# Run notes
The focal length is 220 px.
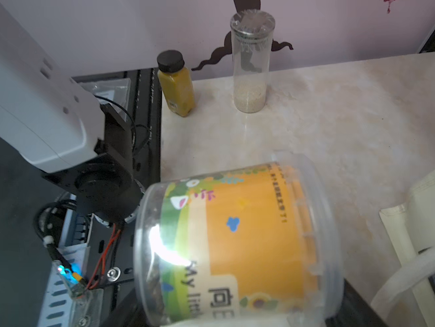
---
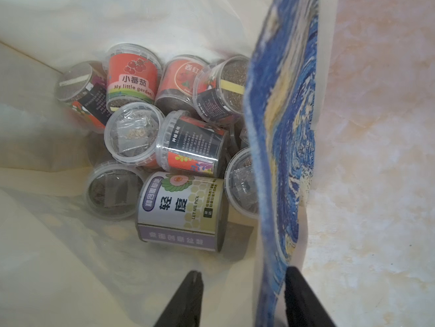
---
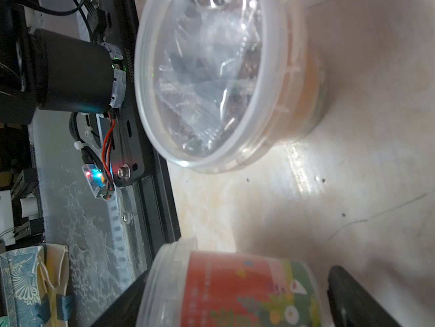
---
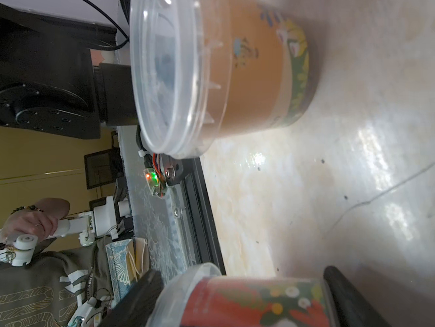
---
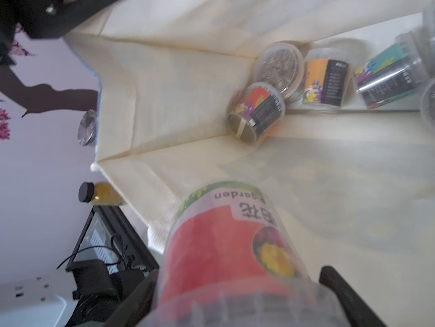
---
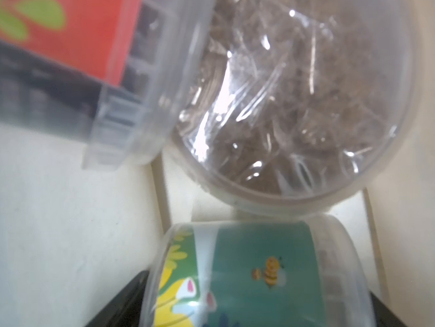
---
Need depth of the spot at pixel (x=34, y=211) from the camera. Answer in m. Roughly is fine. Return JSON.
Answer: {"answer_m": 0.10}
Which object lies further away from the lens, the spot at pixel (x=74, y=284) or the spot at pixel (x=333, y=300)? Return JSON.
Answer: {"answer": "spot at pixel (x=74, y=284)"}
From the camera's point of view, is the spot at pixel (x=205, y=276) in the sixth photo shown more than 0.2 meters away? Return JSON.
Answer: {"answer": false}
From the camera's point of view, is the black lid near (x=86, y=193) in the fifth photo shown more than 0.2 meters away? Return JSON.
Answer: {"answer": true}
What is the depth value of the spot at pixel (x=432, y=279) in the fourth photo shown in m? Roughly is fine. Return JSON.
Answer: {"answer_m": 0.06}
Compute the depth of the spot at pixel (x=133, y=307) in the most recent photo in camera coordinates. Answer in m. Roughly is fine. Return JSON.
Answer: {"answer_m": 0.08}
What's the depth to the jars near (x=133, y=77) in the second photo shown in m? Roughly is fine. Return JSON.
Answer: {"answer_m": 0.27}
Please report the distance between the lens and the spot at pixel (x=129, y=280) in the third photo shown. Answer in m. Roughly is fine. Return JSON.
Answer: {"answer_m": 0.26}
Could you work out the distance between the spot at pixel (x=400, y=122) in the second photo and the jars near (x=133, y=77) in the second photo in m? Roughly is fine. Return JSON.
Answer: {"answer_m": 0.37}
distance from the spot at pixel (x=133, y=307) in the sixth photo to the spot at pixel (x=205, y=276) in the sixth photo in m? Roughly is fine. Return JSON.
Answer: {"answer_m": 0.03}
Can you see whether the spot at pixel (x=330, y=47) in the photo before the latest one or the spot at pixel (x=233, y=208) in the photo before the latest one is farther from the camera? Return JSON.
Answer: {"answer": "spot at pixel (x=330, y=47) in the photo before the latest one"}
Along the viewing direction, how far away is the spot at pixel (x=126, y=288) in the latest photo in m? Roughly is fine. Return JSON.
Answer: {"answer_m": 0.09}
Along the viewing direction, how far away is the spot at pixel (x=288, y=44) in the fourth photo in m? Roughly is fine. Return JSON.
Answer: {"answer_m": 0.08}
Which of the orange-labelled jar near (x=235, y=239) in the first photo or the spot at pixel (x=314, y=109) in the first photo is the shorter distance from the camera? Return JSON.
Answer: {"answer": "orange-labelled jar near (x=235, y=239) in the first photo"}
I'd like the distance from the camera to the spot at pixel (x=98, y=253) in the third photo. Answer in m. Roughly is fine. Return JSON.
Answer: {"answer_m": 0.32}
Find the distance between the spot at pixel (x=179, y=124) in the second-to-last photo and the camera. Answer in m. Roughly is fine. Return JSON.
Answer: {"answer_m": 0.27}
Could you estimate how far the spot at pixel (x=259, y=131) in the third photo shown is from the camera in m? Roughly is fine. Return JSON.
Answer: {"answer_m": 0.06}
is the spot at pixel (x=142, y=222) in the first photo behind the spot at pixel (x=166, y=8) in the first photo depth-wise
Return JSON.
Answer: {"answer": false}
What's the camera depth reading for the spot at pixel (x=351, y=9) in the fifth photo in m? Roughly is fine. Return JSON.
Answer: {"answer_m": 0.23}
